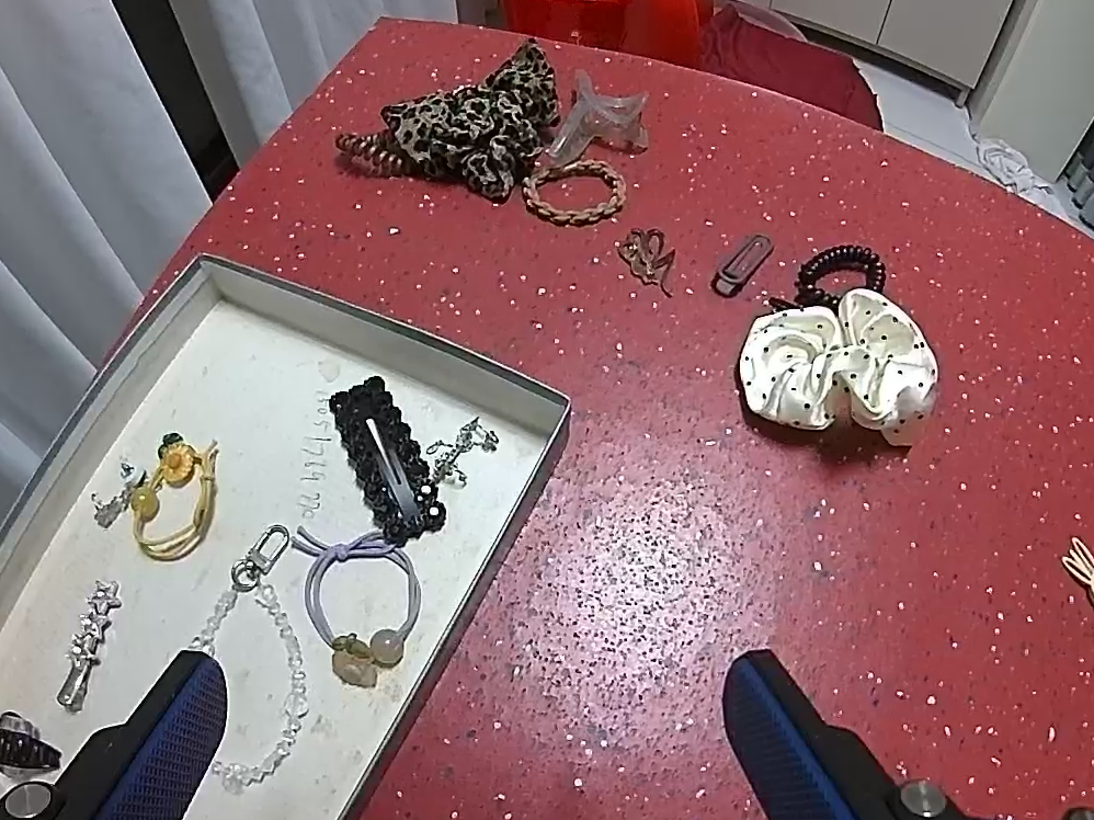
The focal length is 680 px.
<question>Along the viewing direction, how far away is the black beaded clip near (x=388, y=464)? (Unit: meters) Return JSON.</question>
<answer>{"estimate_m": 0.287}</answer>
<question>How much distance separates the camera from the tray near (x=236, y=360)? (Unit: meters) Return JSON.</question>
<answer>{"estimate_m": 0.325}</answer>
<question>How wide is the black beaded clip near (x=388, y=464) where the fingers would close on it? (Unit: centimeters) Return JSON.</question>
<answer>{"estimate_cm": 3.0}</answer>
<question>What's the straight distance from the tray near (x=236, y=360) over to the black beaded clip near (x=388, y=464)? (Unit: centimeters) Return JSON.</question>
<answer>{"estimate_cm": 10.7}</answer>
